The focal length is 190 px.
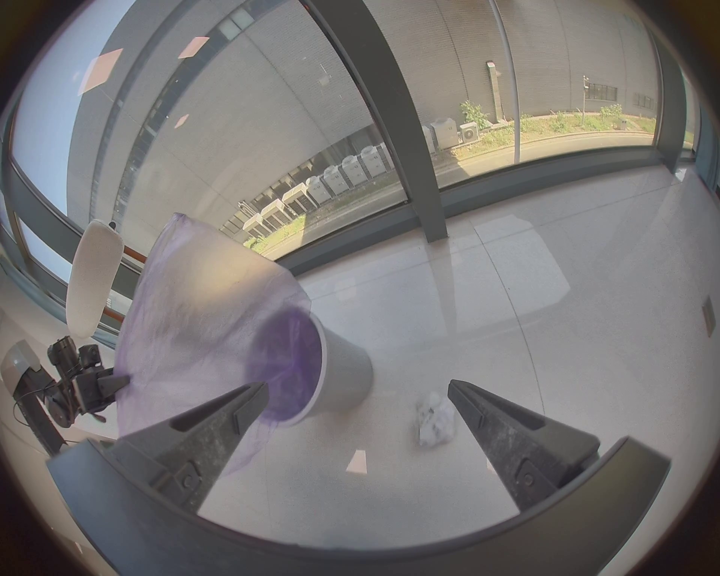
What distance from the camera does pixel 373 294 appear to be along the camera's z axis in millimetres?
583

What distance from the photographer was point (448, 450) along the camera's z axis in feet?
1.05

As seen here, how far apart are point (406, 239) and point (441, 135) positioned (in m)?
0.34

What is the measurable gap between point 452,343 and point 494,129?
2.052ft

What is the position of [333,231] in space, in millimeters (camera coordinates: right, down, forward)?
(-97, -218, 718)

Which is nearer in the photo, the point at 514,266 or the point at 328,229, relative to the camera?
the point at 514,266

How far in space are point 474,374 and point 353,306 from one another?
1.243 ft

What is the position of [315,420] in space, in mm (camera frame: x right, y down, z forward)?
(-126, 374, 487)

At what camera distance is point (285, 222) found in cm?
69.2

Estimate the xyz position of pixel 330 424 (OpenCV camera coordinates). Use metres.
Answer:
(-0.079, 0.370, 0.466)

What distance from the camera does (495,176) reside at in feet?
1.60

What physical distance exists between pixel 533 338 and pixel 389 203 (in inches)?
22.39

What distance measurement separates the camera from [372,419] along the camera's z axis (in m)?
0.43

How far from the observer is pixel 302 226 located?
0.71 m

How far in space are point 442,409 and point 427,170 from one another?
0.49 metres

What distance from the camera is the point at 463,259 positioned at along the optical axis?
0.49m

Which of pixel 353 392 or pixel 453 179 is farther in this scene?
pixel 453 179

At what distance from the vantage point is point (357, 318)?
0.57 m

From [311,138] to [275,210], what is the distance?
29.6 cm

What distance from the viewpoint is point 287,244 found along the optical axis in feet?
2.55

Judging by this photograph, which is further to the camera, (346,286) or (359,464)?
(346,286)
